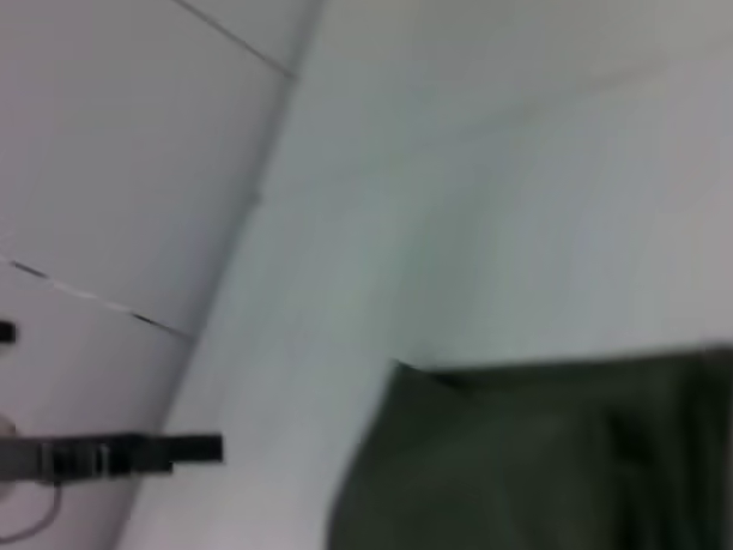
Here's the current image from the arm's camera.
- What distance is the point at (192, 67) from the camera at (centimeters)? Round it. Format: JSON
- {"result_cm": 101}
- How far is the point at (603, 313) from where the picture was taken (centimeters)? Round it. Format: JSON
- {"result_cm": 42}
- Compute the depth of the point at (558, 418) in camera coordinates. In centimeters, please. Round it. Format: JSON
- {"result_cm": 41}
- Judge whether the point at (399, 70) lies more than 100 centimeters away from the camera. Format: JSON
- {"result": false}
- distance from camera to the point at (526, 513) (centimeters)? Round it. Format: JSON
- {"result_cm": 40}
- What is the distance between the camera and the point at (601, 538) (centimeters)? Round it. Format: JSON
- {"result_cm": 35}
